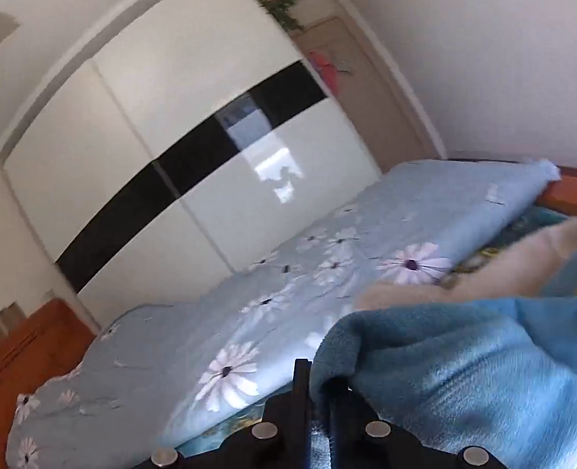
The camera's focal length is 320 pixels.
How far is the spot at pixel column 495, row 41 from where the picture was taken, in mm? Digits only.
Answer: 1394
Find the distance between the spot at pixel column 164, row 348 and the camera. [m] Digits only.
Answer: 1.262
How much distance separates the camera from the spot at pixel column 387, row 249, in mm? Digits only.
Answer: 695
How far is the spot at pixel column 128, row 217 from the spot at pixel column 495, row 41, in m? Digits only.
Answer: 2.488
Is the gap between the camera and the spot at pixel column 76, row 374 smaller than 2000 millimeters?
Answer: Yep.
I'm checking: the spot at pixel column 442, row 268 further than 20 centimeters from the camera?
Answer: Yep.
